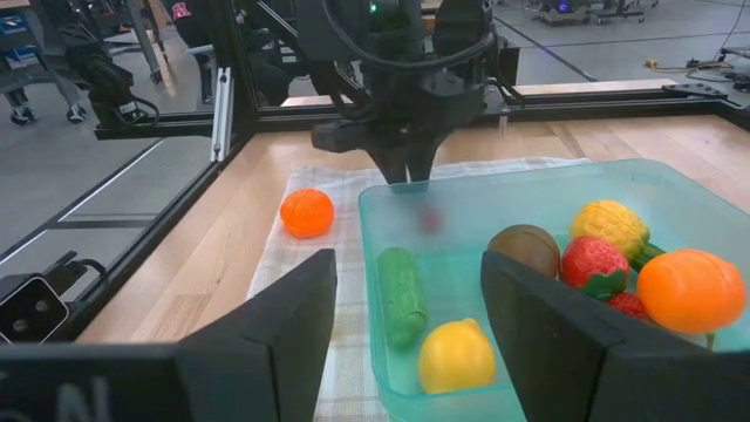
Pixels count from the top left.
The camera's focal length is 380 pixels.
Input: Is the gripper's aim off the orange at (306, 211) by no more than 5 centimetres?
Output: no
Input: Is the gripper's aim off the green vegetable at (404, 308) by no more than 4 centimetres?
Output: no
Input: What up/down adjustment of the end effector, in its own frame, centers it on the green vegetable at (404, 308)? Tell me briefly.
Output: Move the gripper 9.7 centimetres down.
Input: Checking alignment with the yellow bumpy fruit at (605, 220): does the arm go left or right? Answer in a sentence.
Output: With the gripper as reference, the yellow bumpy fruit at (605, 220) sits to the right.
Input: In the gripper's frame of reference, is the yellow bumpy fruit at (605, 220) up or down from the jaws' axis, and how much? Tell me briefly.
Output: It's 5.7 centimetres down.
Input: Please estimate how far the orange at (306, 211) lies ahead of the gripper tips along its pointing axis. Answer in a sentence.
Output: Counting only the direction the gripper points, the orange at (306, 211) is ahead of the jaw tips by 24.2 centimetres.
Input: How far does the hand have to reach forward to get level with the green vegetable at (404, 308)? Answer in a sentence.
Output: The approach-axis offset between the TCP and the green vegetable at (404, 308) is 12.0 centimetres.
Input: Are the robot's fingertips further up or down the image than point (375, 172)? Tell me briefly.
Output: In the image, the robot's fingertips appear further down.
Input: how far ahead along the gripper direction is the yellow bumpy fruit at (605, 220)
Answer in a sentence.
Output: The approach-axis offset between the TCP and the yellow bumpy fruit at (605, 220) is 17.7 centimetres.
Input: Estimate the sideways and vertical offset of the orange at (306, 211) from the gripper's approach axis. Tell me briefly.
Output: It's 7.5 centimetres left and 7.4 centimetres down.
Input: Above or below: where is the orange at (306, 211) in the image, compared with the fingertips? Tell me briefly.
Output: The orange at (306, 211) appears above the fingertips in the image.
